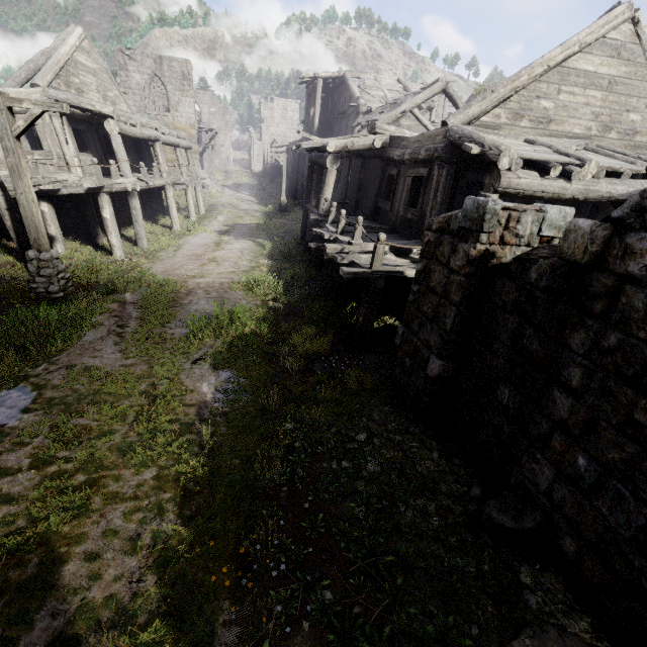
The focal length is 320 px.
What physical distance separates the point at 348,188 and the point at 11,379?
15.8 metres

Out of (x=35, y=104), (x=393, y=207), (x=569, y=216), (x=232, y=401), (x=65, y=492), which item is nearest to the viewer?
(x=65, y=492)

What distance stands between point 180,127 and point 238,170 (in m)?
25.2

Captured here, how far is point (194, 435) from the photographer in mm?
4688

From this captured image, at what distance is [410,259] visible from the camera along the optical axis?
883cm

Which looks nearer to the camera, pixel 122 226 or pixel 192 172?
pixel 122 226

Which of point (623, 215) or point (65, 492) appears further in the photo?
point (65, 492)

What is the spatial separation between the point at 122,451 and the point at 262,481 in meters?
1.94

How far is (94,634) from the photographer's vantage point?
2.68 meters

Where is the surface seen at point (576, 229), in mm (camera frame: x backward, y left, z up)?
(-3195, -2501, 924)

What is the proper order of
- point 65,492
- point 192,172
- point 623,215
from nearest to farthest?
point 623,215 → point 65,492 → point 192,172

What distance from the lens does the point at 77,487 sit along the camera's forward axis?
12.6ft

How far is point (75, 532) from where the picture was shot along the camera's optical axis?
11.1ft

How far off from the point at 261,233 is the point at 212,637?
18780 mm

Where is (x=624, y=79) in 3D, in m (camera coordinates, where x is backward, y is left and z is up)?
(-8.88, -8.26, 6.70)

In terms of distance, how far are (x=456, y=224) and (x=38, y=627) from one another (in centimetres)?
606

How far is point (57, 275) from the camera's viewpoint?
29.2ft

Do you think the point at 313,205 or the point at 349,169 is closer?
the point at 313,205

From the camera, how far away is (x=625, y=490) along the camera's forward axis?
2.93 m

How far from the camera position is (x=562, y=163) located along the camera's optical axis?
7520mm

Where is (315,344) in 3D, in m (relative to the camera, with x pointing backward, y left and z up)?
(-7.16, 0.17, -0.46)

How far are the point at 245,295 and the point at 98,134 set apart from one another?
43.4 ft

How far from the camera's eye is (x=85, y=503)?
3672 mm
